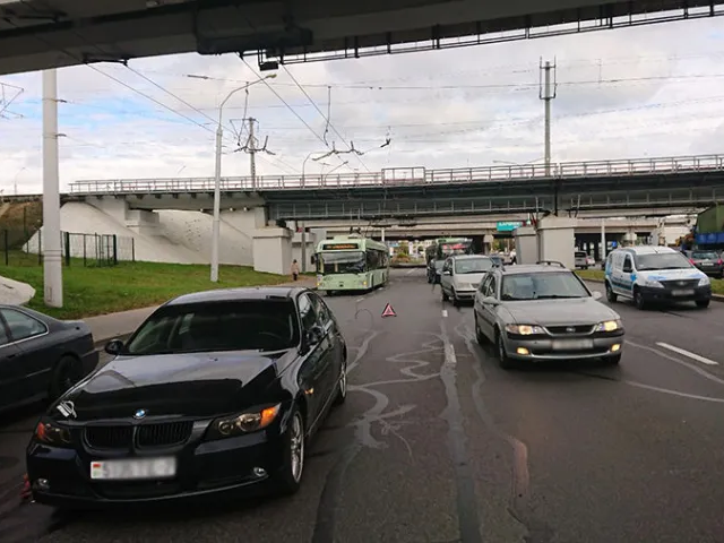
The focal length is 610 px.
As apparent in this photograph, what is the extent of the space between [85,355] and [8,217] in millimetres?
42206

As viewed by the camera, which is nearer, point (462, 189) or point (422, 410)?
point (422, 410)

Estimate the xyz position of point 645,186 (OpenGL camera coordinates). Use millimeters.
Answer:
(22099, 6662, -46083)

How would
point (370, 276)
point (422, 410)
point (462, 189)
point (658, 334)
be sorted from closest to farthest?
point (422, 410) → point (658, 334) → point (370, 276) → point (462, 189)

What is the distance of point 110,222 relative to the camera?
5337cm

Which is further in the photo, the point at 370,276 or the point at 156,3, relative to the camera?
the point at 370,276

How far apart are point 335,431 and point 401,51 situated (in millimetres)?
8886

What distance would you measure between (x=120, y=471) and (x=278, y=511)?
1.00 meters

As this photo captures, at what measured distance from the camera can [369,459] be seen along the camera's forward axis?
4.97 meters

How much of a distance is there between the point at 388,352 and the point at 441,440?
545cm

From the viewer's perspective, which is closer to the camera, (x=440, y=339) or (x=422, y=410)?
(x=422, y=410)

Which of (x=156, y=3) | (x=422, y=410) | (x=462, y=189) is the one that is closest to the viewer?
(x=422, y=410)

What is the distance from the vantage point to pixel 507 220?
63.6 m

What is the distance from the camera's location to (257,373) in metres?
4.44

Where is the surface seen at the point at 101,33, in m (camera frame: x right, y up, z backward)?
(-4.59, 4.22, -11.18)

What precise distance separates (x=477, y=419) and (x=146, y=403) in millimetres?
3352

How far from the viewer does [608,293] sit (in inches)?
780

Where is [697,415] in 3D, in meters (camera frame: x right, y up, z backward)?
(3.34, -1.44, -5.85)

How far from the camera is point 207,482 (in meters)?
3.78

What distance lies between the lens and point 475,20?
10855 millimetres

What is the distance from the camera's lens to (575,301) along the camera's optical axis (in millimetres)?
8806

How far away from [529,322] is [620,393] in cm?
151

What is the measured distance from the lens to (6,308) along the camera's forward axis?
729cm
